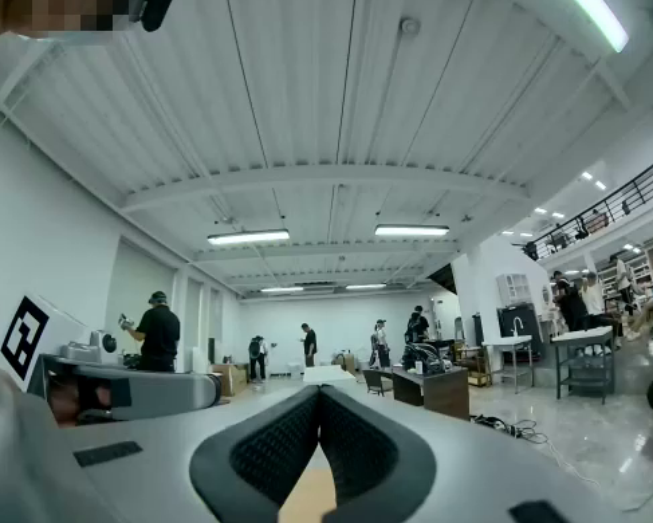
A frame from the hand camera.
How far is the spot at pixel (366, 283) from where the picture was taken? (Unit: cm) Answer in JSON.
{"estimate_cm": 490.1}
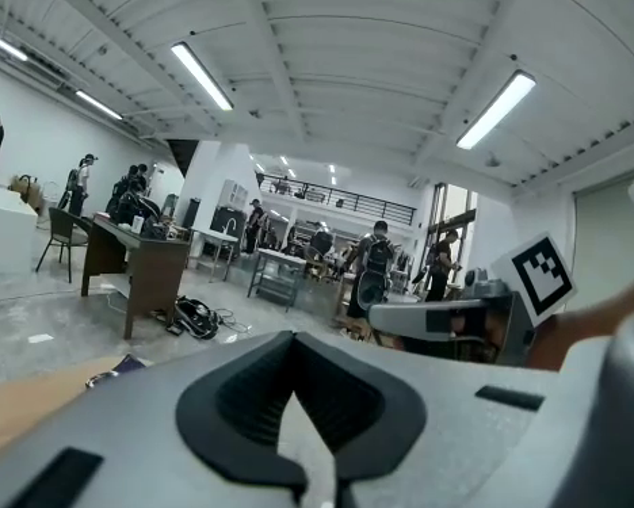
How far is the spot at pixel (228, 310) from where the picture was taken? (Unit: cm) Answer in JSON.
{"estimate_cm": 225.8}
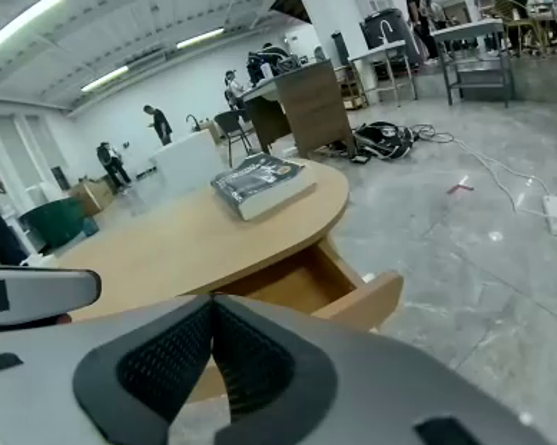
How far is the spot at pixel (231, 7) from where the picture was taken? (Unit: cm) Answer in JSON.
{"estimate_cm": 309.2}
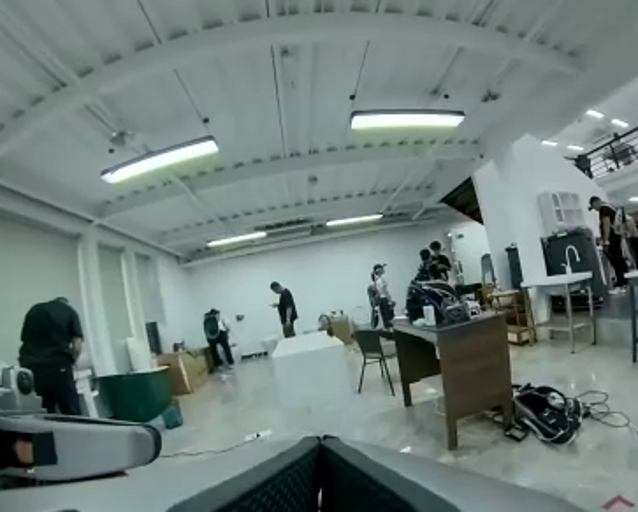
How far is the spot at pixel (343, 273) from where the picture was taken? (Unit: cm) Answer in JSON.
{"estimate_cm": 480.6}
